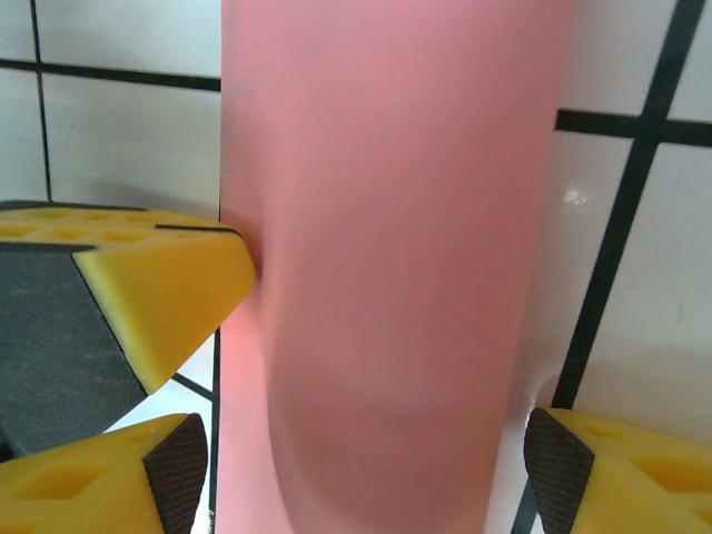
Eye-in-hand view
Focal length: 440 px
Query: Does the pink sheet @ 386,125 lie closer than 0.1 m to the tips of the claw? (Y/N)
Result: Y
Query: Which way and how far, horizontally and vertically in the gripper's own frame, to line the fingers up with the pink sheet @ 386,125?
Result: 0.005 m right, then 0.058 m up
